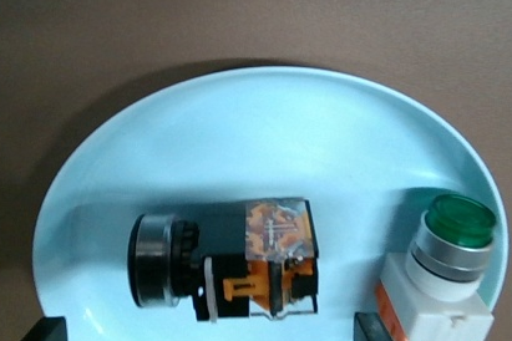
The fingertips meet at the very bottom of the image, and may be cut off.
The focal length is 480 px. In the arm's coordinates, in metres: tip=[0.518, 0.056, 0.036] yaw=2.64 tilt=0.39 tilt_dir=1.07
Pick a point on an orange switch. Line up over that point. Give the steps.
Orange switch: at (227, 258)
Going straight down, the gripper lands at: (214, 314)
Gap right in the image: about 0.005 m
Gap up in the image: about 0.021 m
Image right, in the arm's axes = (cos(yaw), sin(yaw)) = (cos(2.64), sin(2.64)) = (-0.877, 0.481)
Image up, in the arm's axes = (-sin(yaw), cos(yaw)) = (-0.481, -0.877)
Move = gap right * image right + gap up * image up = 0.005 * (-0.877, 0.481) + 0.021 * (-0.481, -0.877) = (-0.014, -0.016) m
Goal = tip + move = (0.518, 0.056) + (-0.014, -0.016) = (0.504, 0.040) m
Distance to move = sqrt((-0.014)^2 + (-0.016)^2) = 0.021 m
Already lined up (within 0.02 m)? 0.021 >= 0.02, so no
